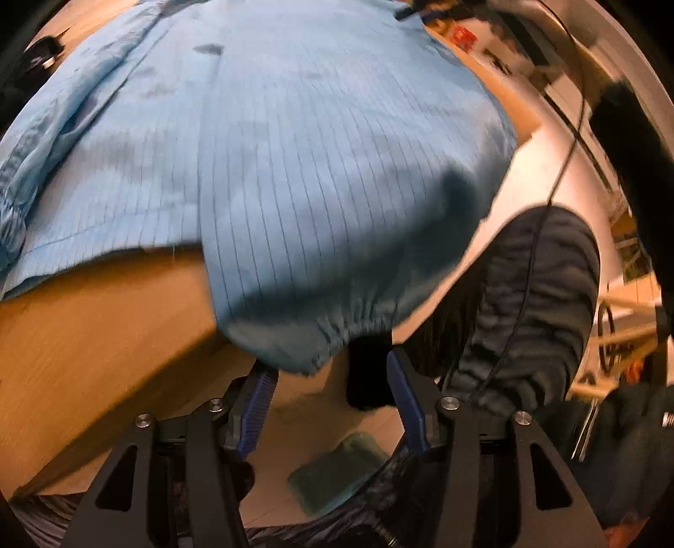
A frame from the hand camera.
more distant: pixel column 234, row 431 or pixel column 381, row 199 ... pixel column 381, row 199
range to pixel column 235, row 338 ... 82 millimeters
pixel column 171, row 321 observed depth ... 77 millimeters
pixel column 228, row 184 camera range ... 81 millimeters
